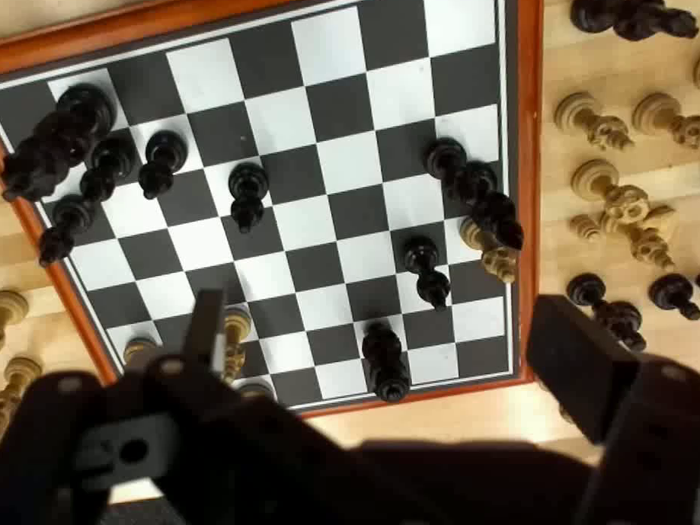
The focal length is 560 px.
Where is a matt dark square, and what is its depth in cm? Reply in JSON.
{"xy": [336, 97], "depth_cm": 36.0}
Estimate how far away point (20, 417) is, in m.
0.096
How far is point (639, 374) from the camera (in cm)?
11.5
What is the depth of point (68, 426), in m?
0.094
